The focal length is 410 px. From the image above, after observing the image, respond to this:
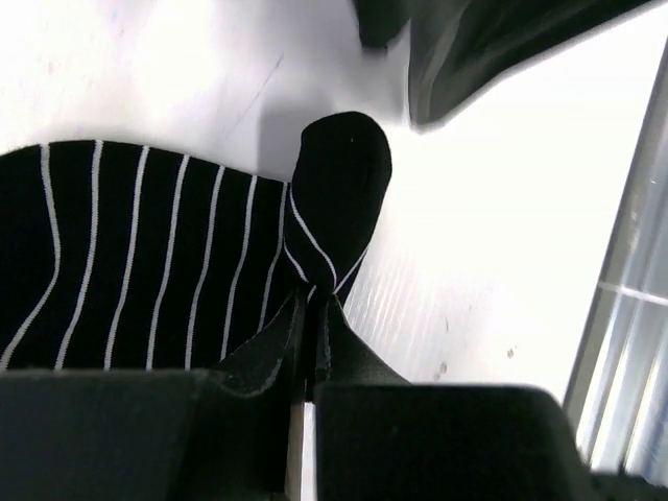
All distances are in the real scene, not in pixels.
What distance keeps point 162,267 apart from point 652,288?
0.838ft

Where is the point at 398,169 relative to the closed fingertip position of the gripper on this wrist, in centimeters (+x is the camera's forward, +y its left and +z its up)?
(1.9, -3.3, 5.2)

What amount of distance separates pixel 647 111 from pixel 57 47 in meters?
0.266

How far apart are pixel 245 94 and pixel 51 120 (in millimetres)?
62

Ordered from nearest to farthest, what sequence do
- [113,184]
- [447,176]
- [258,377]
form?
[258,377], [113,184], [447,176]

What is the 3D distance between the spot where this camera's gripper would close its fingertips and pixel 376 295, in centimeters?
3.3

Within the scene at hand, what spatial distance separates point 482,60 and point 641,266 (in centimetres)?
18.4

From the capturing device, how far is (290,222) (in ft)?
0.437

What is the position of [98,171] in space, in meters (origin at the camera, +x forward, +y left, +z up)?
(0.128, 0.074, 0.026)

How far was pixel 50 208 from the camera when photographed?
0.124m

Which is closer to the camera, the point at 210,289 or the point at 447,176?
the point at 210,289

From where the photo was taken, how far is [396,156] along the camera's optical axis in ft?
0.548

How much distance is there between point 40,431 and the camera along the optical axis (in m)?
0.031

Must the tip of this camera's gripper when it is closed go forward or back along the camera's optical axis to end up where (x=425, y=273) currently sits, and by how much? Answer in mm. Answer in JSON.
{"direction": "forward", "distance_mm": 29}

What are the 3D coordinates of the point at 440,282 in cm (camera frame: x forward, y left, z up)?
(18.2, -4.8, -1.3)

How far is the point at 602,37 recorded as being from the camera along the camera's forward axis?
19.7 centimetres

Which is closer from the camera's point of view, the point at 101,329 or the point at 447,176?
the point at 101,329

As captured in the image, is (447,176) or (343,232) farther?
(447,176)

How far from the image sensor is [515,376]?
0.204m

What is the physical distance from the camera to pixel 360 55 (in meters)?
0.157

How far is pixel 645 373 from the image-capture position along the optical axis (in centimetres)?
23.4

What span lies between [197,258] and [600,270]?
20.4 centimetres

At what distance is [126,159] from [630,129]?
9.39 inches

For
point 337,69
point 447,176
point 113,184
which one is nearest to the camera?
point 113,184

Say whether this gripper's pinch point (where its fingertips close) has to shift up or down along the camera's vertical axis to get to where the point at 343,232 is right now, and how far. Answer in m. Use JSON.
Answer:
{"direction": "up", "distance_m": 0.025}

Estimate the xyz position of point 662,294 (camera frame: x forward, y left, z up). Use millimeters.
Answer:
(231, -189, -24)

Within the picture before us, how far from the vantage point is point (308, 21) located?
0.149m
